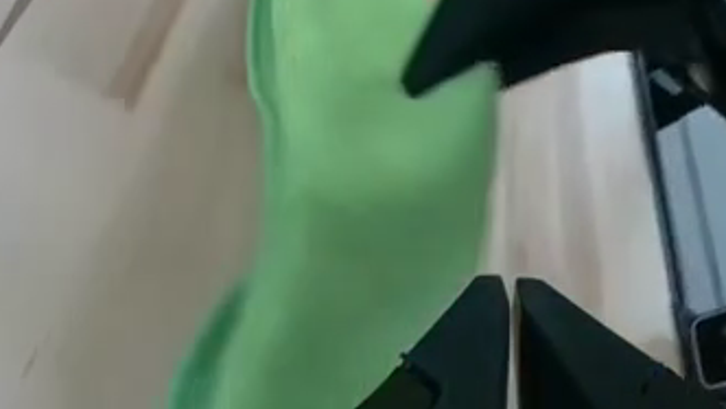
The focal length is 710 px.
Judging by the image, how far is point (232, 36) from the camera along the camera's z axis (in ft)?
0.962

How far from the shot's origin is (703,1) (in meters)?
0.176

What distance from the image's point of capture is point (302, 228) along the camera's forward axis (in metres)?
0.268

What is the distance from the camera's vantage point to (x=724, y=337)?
14.63 inches

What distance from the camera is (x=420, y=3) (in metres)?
0.371

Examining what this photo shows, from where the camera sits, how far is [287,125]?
283 millimetres

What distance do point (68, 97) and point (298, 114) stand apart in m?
0.085

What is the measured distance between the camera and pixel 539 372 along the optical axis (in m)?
0.083

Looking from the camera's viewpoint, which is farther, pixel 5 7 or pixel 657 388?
pixel 5 7

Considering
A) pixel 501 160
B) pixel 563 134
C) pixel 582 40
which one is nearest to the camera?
pixel 582 40

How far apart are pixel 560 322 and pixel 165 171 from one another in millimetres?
186

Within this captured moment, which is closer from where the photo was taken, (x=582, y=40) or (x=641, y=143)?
(x=582, y=40)

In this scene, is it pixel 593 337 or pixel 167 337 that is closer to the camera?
pixel 593 337

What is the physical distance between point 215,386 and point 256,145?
0.306ft

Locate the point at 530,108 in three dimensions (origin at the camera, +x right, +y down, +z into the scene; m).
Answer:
(0.100, -0.057, 0.411)

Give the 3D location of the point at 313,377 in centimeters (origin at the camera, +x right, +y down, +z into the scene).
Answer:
(-1.6, 5.8, 24.4)

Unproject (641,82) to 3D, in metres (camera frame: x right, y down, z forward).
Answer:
(0.220, -0.097, 0.534)

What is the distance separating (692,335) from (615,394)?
36.5 centimetres

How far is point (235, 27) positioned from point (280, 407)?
15.3 cm

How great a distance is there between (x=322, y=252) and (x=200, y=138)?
0.060 meters

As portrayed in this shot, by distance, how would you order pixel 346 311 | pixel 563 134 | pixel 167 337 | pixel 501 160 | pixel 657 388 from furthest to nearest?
pixel 563 134 > pixel 501 160 > pixel 346 311 > pixel 167 337 > pixel 657 388

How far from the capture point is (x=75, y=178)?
0.745 ft

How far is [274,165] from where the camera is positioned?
27.5cm
